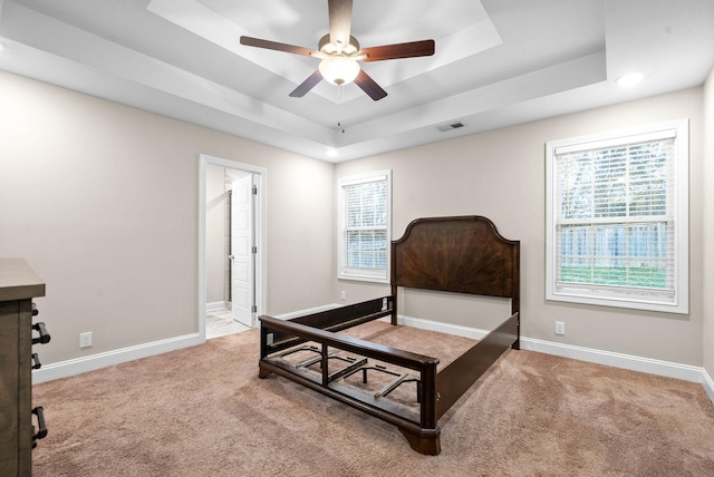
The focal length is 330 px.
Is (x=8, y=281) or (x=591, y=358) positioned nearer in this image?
(x=8, y=281)

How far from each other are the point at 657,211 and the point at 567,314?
120cm

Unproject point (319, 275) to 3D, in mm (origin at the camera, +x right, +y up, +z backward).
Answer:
(-573, -573, -5129)

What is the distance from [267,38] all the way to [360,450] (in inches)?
122

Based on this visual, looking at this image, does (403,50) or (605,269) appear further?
(605,269)

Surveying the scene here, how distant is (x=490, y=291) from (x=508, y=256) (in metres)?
0.43

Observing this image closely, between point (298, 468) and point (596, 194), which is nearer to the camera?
point (298, 468)

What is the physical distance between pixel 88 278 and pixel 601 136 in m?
4.83

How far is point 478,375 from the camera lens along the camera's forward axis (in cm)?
240

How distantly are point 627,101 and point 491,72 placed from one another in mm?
1256

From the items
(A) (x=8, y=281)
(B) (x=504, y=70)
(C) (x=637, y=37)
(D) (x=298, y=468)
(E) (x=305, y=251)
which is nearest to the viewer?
(A) (x=8, y=281)

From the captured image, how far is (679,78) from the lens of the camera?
2.61m

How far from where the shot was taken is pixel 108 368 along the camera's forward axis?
297 cm

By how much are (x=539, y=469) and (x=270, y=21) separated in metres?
3.41

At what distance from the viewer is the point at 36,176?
269 cm

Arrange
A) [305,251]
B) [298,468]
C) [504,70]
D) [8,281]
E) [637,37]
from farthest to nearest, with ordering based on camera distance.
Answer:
[305,251]
[504,70]
[637,37]
[298,468]
[8,281]

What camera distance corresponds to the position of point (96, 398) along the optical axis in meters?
2.42

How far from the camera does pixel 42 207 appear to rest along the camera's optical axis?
8.91 ft

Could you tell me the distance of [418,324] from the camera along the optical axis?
4.35 metres

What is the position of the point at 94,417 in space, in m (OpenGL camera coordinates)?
(-1.71, -1.17, -2.18)

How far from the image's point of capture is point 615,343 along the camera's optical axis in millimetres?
3057

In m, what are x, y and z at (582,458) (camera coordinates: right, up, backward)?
(1.21, -1.18, -1.79)

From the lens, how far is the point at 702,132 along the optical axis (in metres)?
2.71
